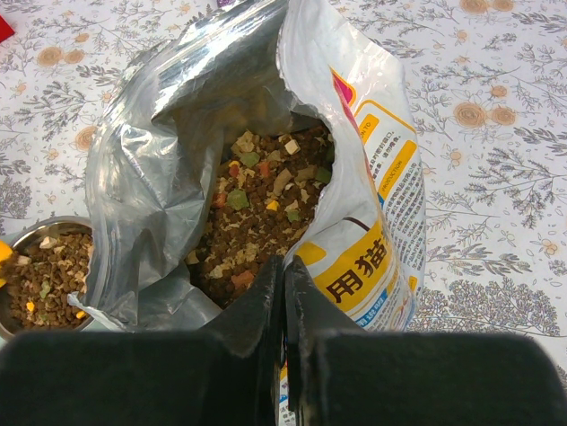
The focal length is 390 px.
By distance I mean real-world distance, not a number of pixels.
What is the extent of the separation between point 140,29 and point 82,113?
0.169 metres

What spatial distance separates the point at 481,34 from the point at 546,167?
8.67 inches

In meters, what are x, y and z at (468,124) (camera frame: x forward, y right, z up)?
(0.482, 0.232, 0.110)

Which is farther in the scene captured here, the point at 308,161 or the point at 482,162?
the point at 482,162

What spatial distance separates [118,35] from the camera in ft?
1.961

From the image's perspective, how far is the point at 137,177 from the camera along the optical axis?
0.240 metres

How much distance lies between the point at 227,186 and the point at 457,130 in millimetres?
317

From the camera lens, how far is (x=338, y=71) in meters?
0.210

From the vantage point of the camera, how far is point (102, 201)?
0.205 m

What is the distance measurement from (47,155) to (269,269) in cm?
50.4

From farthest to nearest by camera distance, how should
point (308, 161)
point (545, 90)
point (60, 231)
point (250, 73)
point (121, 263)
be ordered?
point (545, 90), point (60, 231), point (308, 161), point (250, 73), point (121, 263)

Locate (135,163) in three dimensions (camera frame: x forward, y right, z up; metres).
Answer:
(0.239, -0.091, 0.031)

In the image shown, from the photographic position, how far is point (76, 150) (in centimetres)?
51.3

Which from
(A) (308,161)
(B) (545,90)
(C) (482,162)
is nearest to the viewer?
(A) (308,161)

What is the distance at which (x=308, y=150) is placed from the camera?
1.110ft

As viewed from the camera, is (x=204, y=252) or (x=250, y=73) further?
(x=204, y=252)

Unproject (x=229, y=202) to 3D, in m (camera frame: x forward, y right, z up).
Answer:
(0.313, -0.044, 0.008)

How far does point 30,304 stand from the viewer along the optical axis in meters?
0.381

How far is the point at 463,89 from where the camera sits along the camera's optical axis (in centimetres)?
50.5

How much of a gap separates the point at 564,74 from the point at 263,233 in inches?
18.73

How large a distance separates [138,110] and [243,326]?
0.184 m

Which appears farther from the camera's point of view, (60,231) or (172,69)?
(60,231)

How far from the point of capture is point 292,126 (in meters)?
0.321
